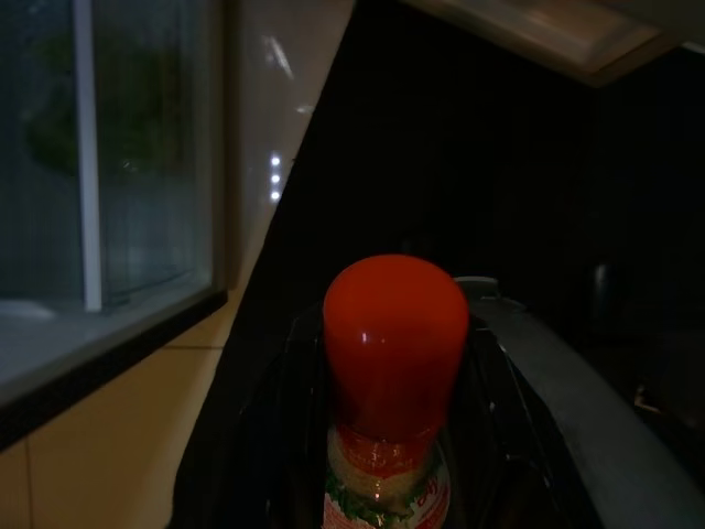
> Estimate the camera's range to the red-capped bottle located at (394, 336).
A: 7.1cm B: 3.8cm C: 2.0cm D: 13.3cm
A: 7.1cm
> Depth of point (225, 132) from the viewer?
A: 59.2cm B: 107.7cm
A: 59.2cm
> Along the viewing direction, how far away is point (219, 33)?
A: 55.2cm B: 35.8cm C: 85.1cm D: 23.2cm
A: 55.2cm
